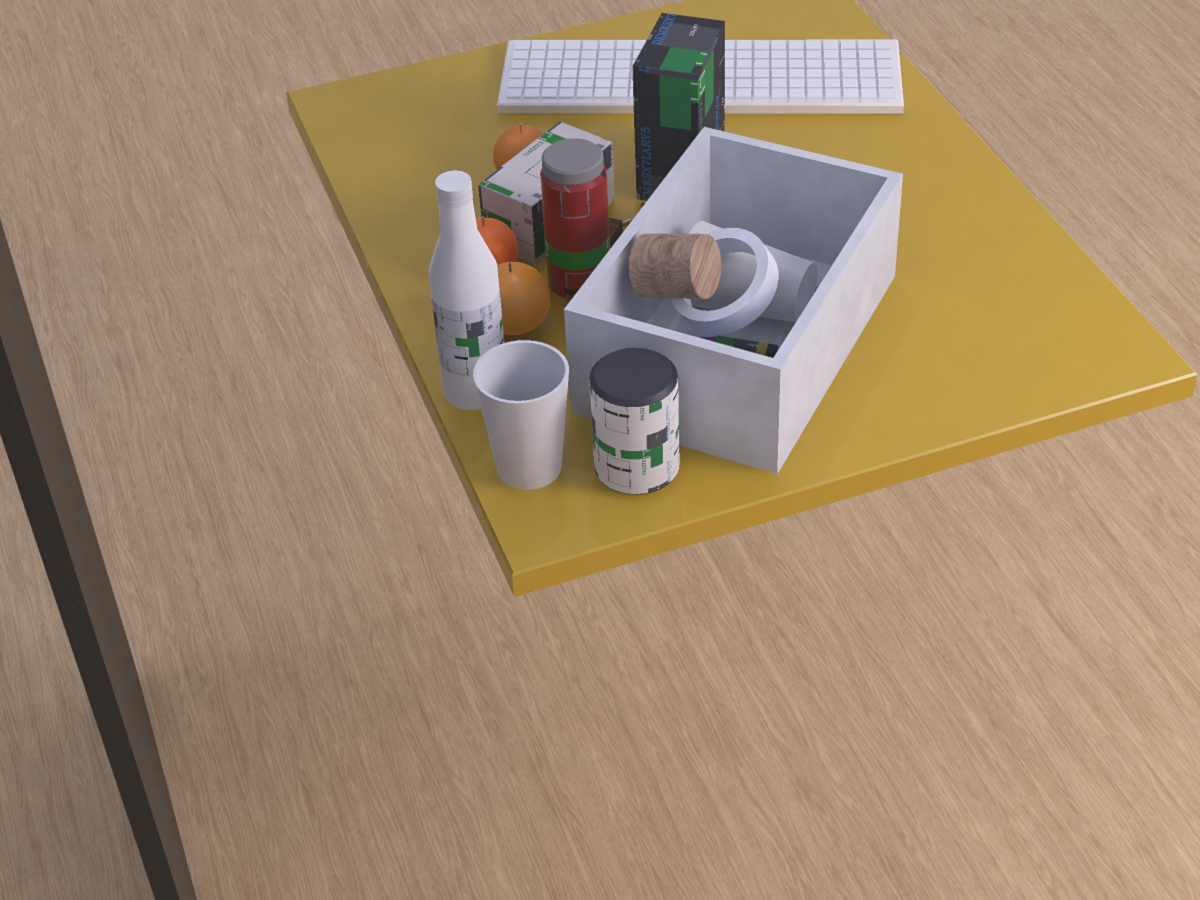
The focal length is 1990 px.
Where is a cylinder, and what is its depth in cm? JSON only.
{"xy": [675, 266], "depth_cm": 174.3}
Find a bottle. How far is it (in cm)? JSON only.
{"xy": [462, 291], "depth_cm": 171.0}
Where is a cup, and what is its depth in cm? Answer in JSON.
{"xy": [527, 423], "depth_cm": 166.1}
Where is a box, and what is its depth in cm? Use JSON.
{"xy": [676, 93], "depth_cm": 192.6}
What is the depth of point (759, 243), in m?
1.780
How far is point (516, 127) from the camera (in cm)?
203.3
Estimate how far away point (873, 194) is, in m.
1.856
